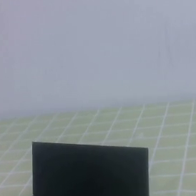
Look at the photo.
[INFO] camera range to pixel (91, 114) (millimetres): 875
[INFO] farther of pixel (68, 192) and pixel (164, 26): pixel (164, 26)
[INFO] depth at pixel (71, 129) (millimetres): 834
[INFO] lens-to-pixel (70, 50) distance (millimetres): 842
